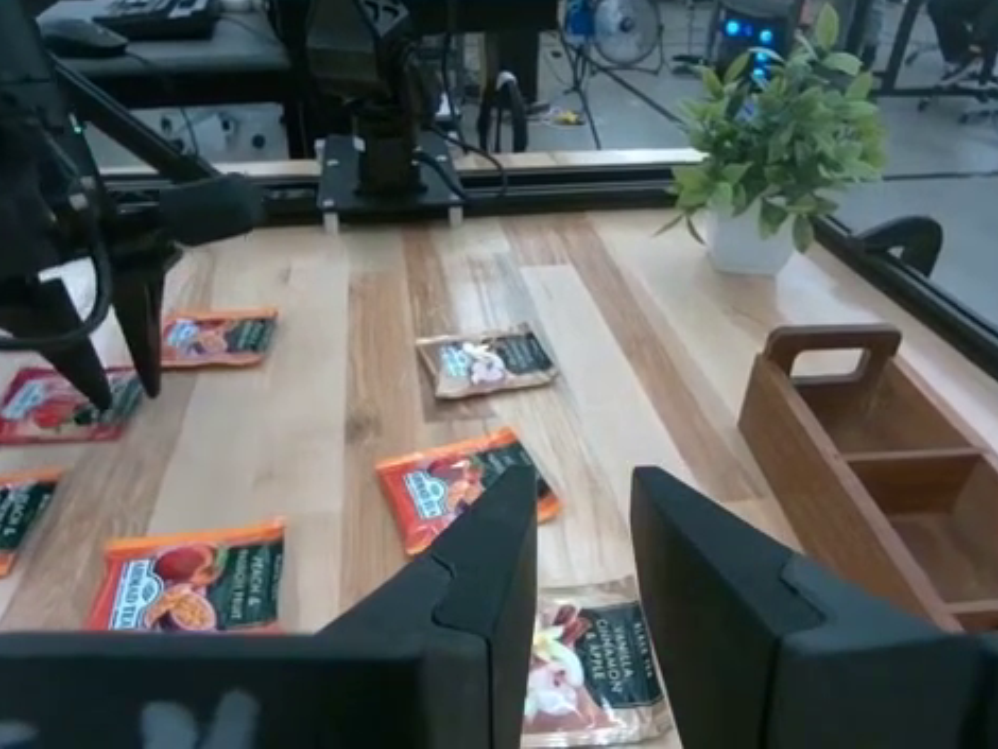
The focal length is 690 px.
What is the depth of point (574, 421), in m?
0.389
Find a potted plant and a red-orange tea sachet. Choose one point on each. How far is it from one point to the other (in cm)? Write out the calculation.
Potted plant: at (782, 124), depth: about 45.8 cm
Red-orange tea sachet: at (192, 582), depth: about 28.6 cm
Gap in the image plane: about 40.2 cm
Depth gap = 45.8 - 28.6 = 17.2 cm
Total distance = sqrt(gap in the image plane^2 + depth gap^2) = sqrt(40.2^2 + 17.2^2) = 43.7 cm
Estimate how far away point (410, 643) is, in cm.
3.6
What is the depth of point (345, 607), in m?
0.284
